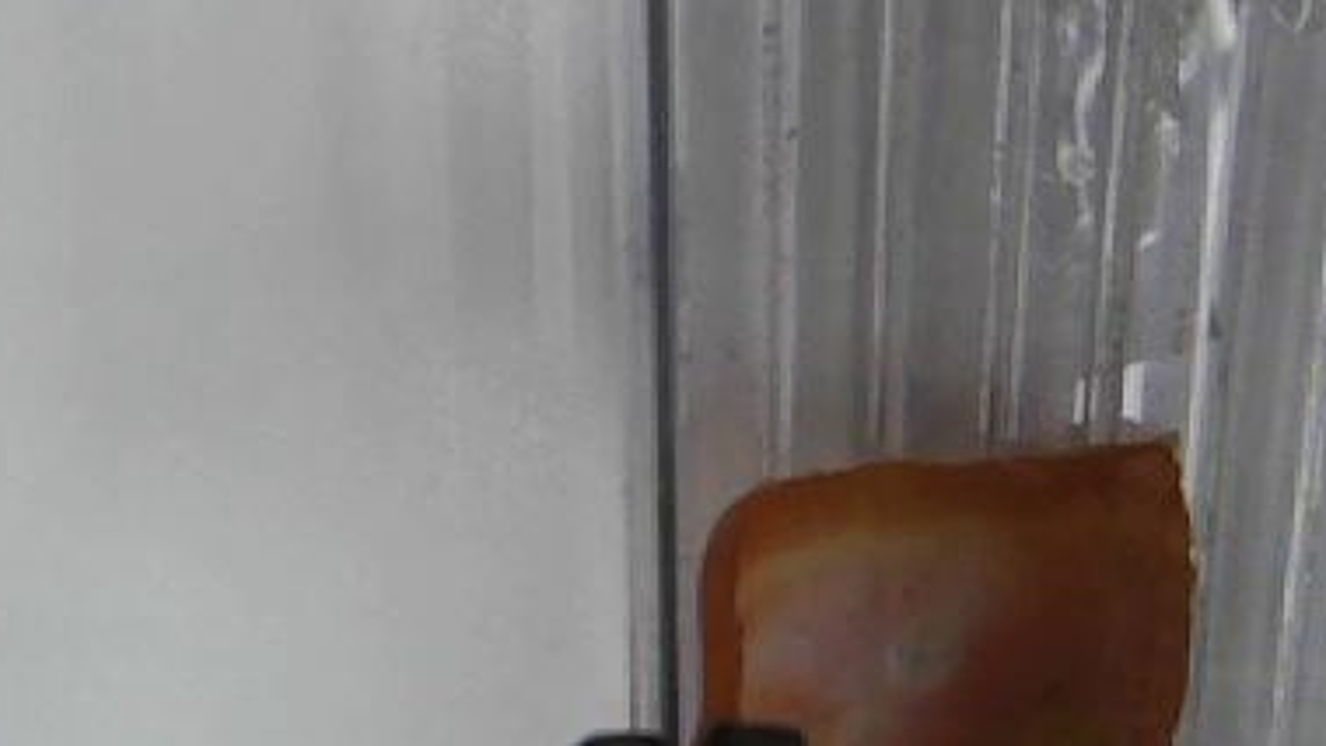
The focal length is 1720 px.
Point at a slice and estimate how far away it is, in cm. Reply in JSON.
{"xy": [970, 632], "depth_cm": 17.9}
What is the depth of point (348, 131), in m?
0.169
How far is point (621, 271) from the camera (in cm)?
17.3
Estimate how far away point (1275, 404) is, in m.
0.177
